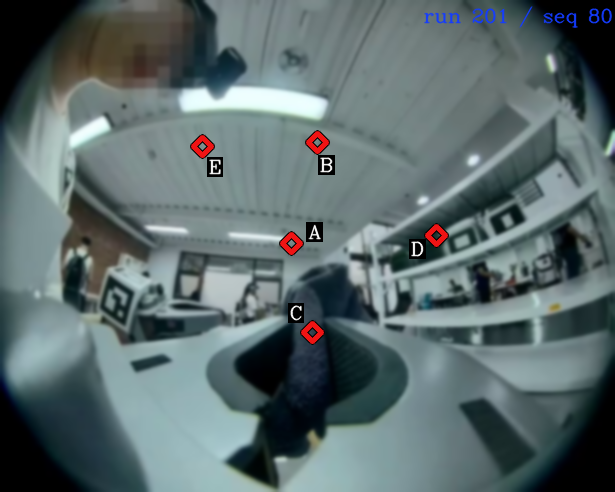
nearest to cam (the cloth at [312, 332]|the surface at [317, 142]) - The cloth at [312, 332]
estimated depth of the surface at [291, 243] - 14.5 feet
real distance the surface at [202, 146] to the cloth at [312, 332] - 7.5 feet
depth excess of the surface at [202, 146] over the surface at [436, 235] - 1.2 feet
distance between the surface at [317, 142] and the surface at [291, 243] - 10.5 feet
